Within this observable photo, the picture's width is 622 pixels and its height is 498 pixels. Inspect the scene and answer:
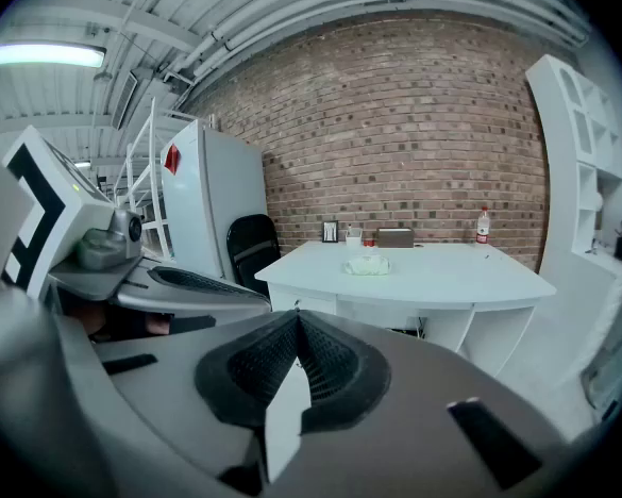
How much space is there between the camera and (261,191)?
42.32 inches

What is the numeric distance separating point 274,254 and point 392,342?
3.784ft

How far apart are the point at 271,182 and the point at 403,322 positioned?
1411 mm

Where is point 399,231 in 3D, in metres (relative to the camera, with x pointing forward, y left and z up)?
(0.819, -0.483, 0.090)

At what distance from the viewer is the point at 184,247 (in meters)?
0.848

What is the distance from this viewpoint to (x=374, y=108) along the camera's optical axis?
74.1 cm

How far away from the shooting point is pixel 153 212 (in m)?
0.844

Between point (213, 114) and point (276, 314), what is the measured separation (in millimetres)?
1867

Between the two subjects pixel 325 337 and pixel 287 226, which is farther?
pixel 287 226

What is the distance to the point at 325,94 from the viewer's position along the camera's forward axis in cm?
80.2

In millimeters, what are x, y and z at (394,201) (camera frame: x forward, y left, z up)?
(889, -511, 278)

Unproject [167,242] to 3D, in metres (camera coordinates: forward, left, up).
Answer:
(0.944, 1.063, 0.031)

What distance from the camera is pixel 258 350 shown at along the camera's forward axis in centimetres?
6.7

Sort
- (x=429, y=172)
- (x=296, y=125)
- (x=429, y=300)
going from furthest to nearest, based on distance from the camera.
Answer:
1. (x=296, y=125)
2. (x=429, y=172)
3. (x=429, y=300)

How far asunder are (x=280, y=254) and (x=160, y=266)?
3.760 feet

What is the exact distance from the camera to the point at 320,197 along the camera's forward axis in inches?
41.42

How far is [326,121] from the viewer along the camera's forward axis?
2.853ft

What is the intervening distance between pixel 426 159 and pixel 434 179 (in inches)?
4.92

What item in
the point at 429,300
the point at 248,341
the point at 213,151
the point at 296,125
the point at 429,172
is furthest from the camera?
the point at 296,125

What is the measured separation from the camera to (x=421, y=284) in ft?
1.617

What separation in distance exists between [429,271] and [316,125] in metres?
1.070

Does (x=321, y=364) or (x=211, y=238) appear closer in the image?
(x=321, y=364)
